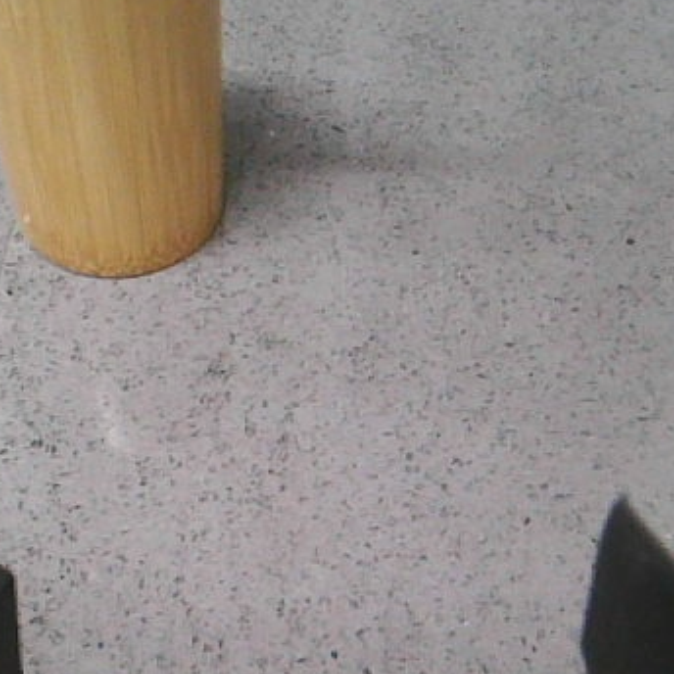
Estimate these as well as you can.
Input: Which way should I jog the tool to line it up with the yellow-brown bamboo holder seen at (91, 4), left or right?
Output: left
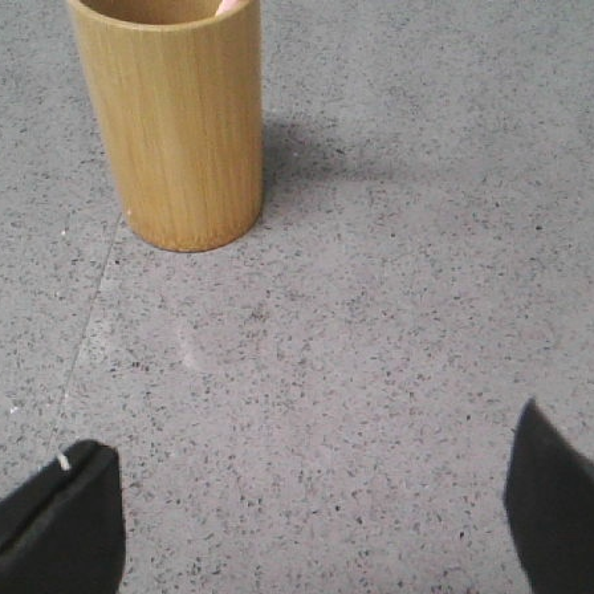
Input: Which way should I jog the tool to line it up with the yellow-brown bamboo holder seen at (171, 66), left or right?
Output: left
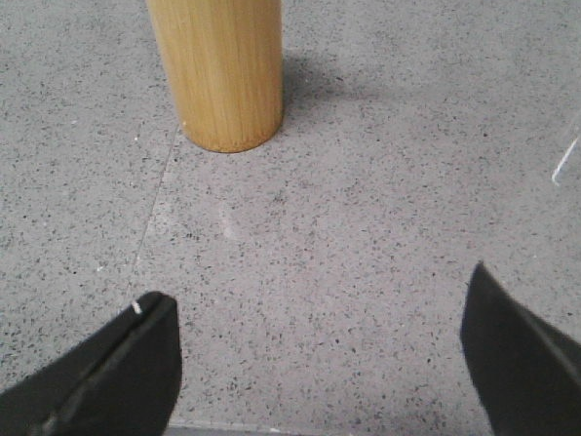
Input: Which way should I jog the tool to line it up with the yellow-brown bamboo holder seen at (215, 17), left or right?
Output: left
